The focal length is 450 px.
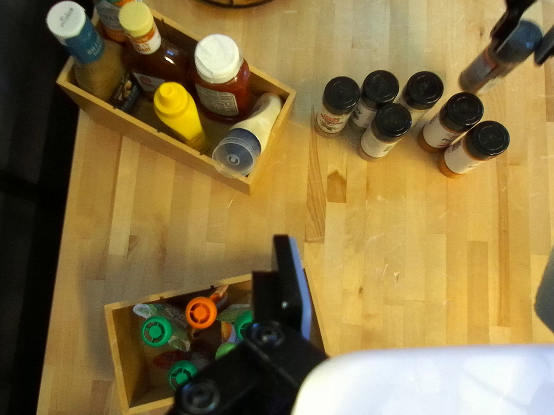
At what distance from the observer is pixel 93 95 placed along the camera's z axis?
0.554 meters

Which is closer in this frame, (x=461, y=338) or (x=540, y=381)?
(x=540, y=381)

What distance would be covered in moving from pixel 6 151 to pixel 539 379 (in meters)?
0.851

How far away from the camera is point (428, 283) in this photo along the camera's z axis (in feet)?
2.082

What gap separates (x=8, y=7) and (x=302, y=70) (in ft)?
1.656

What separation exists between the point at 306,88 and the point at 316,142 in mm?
86

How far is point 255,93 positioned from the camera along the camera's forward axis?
633mm

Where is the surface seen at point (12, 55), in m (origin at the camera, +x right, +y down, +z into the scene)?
(-0.456, -0.263, 0.740)

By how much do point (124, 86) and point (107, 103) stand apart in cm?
4.8

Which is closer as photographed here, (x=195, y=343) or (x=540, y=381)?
(x=540, y=381)

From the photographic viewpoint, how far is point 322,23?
705mm

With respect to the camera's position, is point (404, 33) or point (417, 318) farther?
point (404, 33)

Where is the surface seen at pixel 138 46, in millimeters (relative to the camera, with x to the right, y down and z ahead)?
(-156, -182, 498)

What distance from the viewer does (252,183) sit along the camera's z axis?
61.3 cm

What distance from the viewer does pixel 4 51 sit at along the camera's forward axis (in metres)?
0.717

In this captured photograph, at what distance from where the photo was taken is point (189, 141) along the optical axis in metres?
0.578

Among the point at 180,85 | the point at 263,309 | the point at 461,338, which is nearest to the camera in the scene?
the point at 263,309

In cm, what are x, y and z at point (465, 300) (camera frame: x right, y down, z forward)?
(25.4, 12.7, 63.2)

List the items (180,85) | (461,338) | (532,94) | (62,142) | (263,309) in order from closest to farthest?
1. (263,309)
2. (180,85)
3. (461,338)
4. (532,94)
5. (62,142)

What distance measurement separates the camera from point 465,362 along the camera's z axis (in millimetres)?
81

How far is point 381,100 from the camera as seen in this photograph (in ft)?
1.873

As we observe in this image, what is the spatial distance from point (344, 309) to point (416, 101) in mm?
290

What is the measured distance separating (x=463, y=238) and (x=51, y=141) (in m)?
0.747
